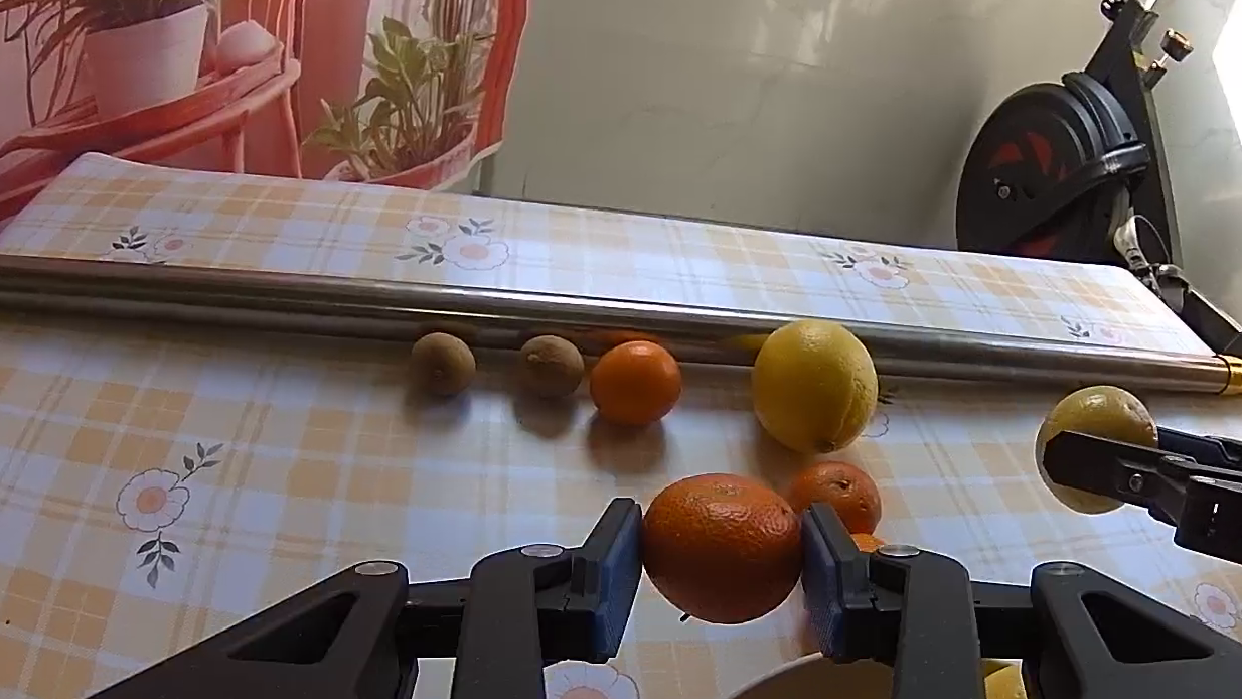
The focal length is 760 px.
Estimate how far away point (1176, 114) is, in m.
1.237
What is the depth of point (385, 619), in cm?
8.1
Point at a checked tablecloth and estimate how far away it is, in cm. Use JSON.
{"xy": [177, 455], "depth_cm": 23.9}
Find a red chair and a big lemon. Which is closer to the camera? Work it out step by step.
Red chair: at (247, 84), depth ≈ 62.3 cm
Big lemon: at (816, 385), depth ≈ 31.2 cm
Depths: 31.2 < 62.3
Closer: big lemon
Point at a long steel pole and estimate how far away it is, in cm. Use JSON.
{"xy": [529, 309], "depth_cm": 33.2}
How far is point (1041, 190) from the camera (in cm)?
126.8
